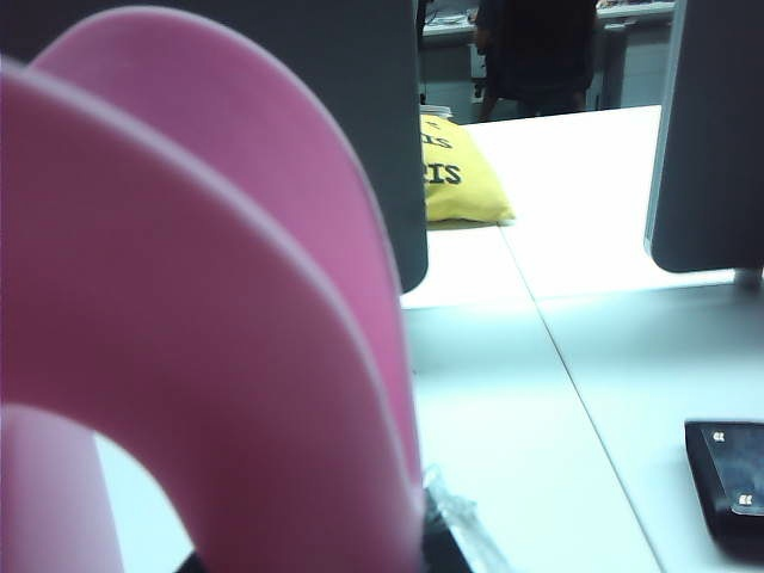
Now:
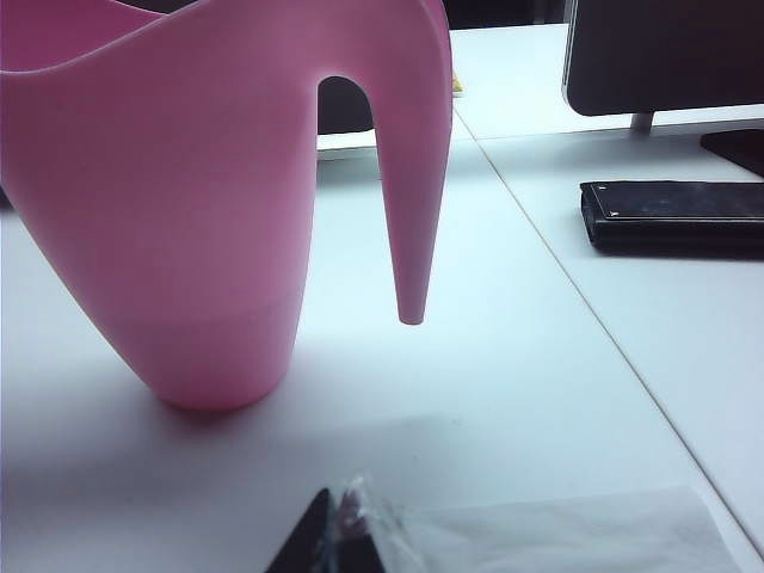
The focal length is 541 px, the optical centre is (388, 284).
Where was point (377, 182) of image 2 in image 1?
[413, 379]
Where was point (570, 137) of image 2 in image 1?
[655, 301]
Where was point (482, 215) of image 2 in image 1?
[549, 455]
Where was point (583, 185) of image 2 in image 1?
[689, 425]
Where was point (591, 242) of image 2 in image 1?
[711, 534]
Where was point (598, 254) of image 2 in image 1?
[723, 557]
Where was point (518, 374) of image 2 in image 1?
out of view
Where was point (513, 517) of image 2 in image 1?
out of view
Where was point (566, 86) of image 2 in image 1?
[650, 240]
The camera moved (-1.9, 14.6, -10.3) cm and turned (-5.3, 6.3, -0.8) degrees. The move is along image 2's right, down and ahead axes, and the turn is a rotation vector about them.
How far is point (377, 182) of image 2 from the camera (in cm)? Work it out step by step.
Match in image 1: (413, 379)
Lens distortion: small
Without the rotation = (413, 379) rotated by (5.3, -6.3, 0.8) degrees = (352, 328)
Parallax in y = 328 - 182 = 146 px
Pixels from centre = 328 - 284 = 44 px
Depth = (focal length · move down - pixels from centre · move ahead) / parallax = (541 · 14.6 - 44 · (-10.3)) / 146 = (7898.6 - (-453.2)) / 146 = 8351.8 / 146 = 57.2 cm
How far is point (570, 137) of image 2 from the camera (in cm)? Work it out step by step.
Match in image 1: (655, 301)
Lens distortion: small
Without the rotation = (655, 301) rotated by (5.3, -6.3, 0.8) degrees = (585, 254)
Parallax in y = 254 - 137 = 117 px
Pixels from centre = 254 - 284 = -30 px
Depth = (focal length · move down - pixels from centre · move ahead) / parallax = (541 · 14.6 - (-30) · (-10.3)) / 117 = (7898.6 - 309) / 117 = 7589.6 / 117 = 64.9 cm
